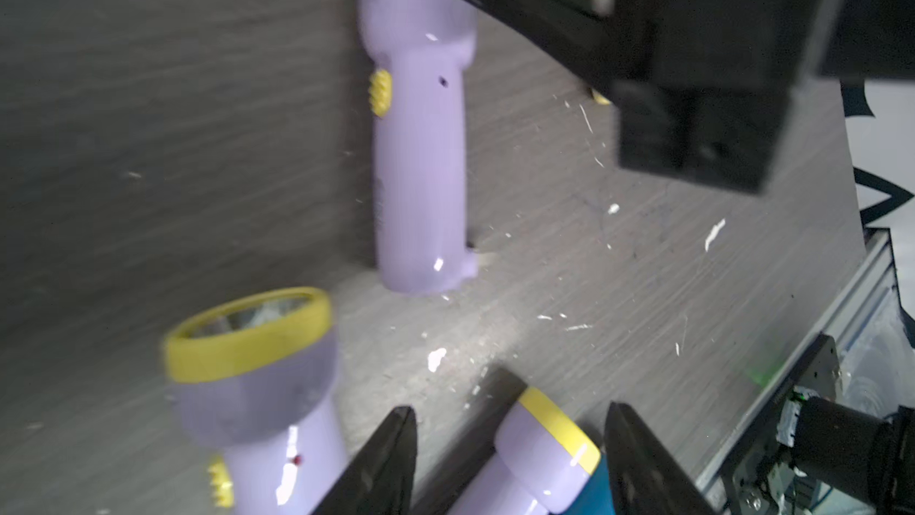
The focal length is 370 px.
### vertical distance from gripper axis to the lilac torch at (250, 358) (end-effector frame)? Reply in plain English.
In the tool frame, the up-or-down offset from the tool line to the lilac torch at (250, 358) is 0.006 m up.

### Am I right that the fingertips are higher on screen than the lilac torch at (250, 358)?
No.

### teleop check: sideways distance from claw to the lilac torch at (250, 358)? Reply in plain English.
The lateral move that lines the hand up with the lilac torch at (250, 358) is 0.075 m to the left.

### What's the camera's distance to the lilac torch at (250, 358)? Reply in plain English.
From the viewpoint of this photo, the lilac torch at (250, 358) is 0.106 m away.

